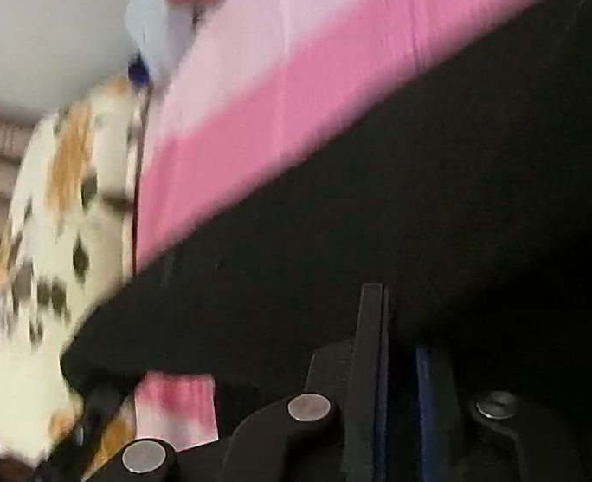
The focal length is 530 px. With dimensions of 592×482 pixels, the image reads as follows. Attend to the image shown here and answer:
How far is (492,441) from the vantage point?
0.08 m

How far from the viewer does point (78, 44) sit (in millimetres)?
835

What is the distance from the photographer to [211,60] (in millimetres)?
455

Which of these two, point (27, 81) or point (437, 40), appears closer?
point (437, 40)

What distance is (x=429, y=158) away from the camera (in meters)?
0.17

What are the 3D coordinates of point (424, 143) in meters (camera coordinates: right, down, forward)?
(0.043, -0.033, 0.176)

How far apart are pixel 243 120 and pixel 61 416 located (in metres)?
0.50

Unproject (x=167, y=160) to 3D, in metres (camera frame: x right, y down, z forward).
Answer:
(-0.133, -0.078, 0.534)

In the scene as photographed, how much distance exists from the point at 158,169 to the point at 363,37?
35.9 centimetres

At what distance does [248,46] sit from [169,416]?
31.9 centimetres

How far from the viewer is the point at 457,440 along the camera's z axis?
0.08 m

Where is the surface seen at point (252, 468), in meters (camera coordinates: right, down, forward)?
(-0.007, 0.033, 0.072)

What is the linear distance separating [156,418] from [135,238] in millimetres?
243

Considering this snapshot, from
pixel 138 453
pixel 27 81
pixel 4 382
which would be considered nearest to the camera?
pixel 138 453

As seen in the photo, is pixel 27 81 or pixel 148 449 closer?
pixel 148 449

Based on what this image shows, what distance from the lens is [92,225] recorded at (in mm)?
650

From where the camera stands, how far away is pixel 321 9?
294 mm

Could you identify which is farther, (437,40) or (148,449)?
(437,40)

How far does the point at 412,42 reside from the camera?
22.1 centimetres

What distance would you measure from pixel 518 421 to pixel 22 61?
103.1 cm

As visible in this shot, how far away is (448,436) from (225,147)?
34.3cm

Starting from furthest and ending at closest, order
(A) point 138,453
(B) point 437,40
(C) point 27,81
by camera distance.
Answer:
(C) point 27,81 → (B) point 437,40 → (A) point 138,453

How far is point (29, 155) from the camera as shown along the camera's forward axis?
76.6 centimetres
